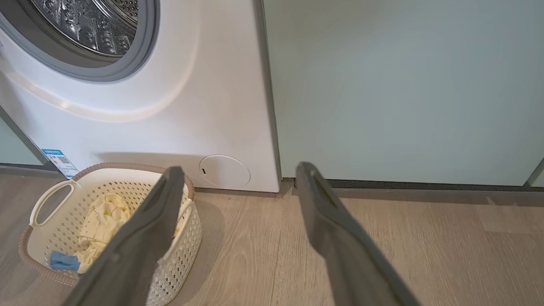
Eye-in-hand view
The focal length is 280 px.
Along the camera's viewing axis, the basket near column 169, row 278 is 17 inches out.
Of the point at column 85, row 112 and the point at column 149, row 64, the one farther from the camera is the point at column 85, row 112.
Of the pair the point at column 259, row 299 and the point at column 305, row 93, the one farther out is the point at column 259, row 299.
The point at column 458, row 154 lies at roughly 19 inches from the camera.
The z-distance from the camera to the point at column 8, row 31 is 16 inches.
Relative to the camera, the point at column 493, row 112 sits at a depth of 16 inches.
